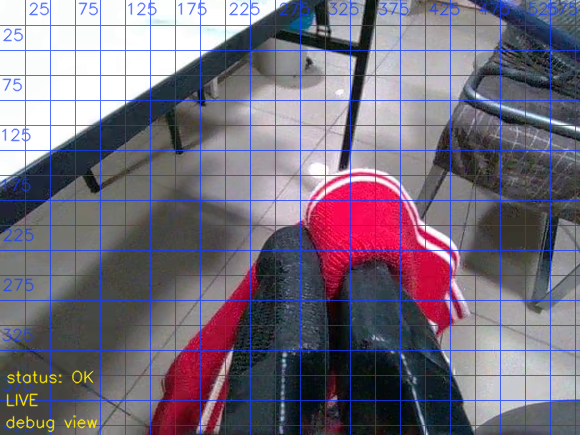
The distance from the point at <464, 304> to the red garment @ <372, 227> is 8.0 centimetres.
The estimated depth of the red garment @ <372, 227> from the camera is 7.5 centimetres.
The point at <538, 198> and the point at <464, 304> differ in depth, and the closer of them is the point at <464, 304>.
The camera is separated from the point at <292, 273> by 7.2 centimetres.
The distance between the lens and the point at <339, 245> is 7.3 centimetres.
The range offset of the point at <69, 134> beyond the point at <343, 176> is 6.6 centimetres.
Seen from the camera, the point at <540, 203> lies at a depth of 75.0 centimetres.
